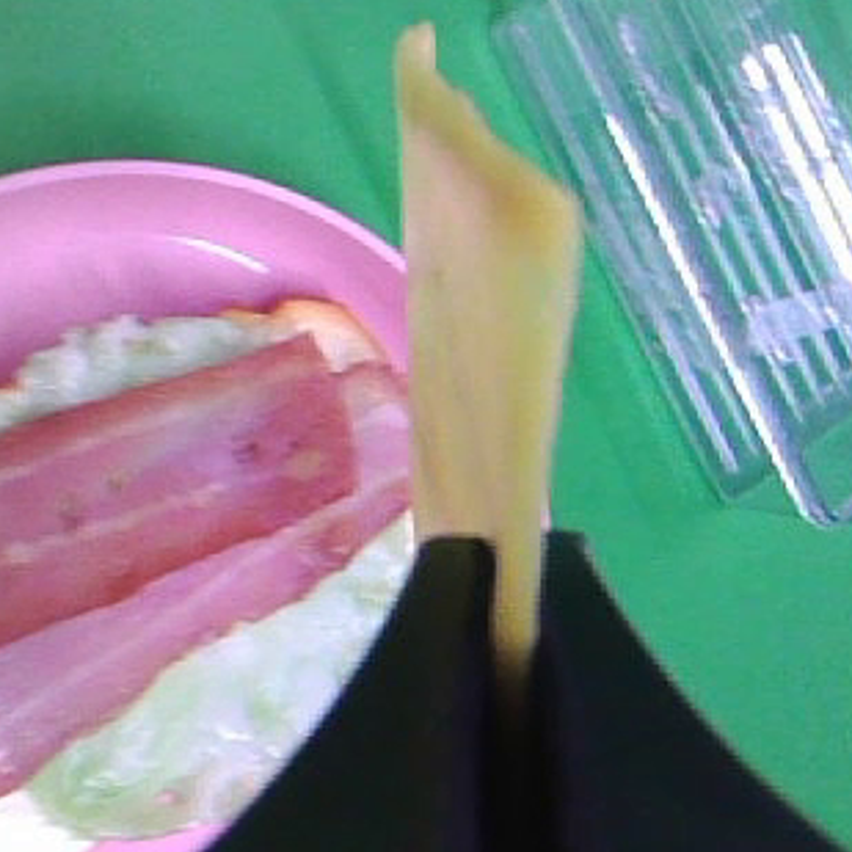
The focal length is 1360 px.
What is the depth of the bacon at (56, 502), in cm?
30.5
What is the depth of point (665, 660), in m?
0.412
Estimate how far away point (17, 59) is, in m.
0.347
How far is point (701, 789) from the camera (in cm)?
7.7
